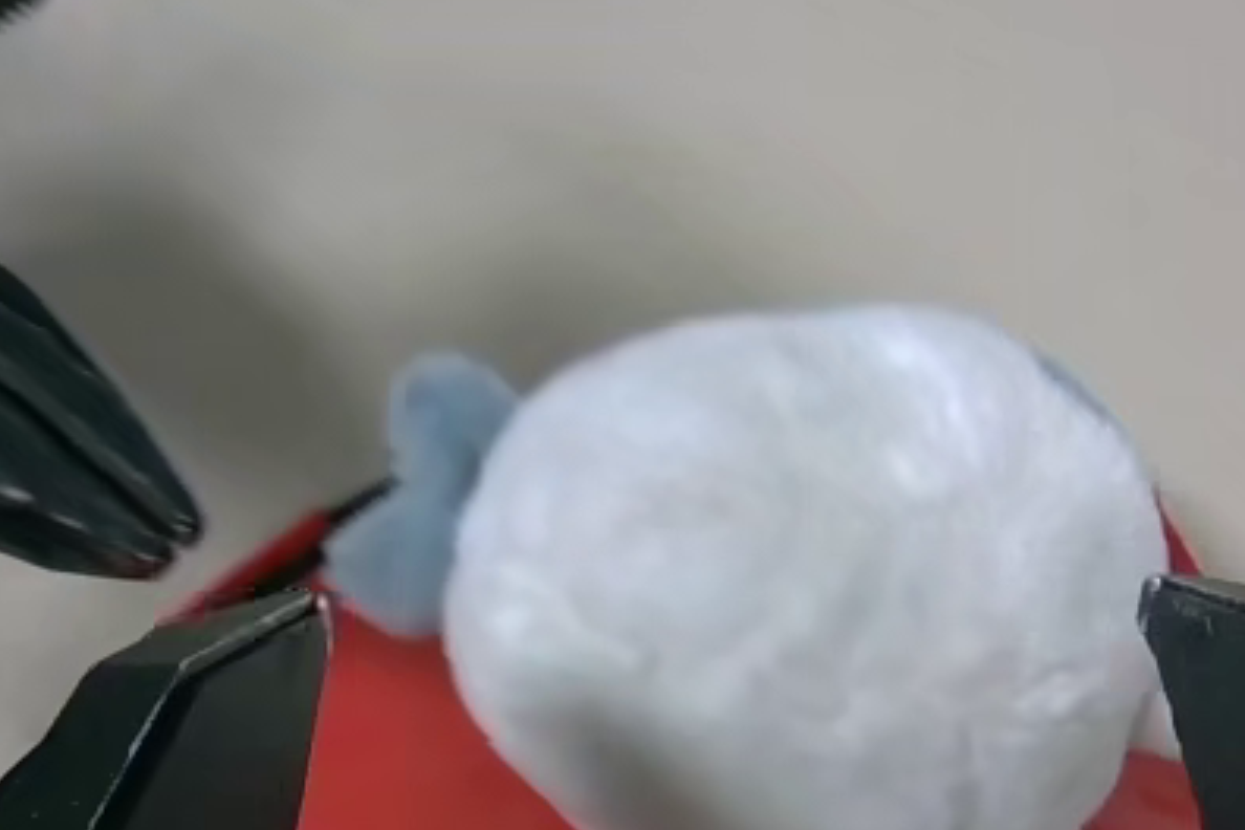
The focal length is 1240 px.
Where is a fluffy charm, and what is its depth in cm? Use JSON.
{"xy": [778, 586], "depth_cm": 11.8}
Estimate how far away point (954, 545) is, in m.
0.121
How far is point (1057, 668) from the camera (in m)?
0.120
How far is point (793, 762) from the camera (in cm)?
11.7
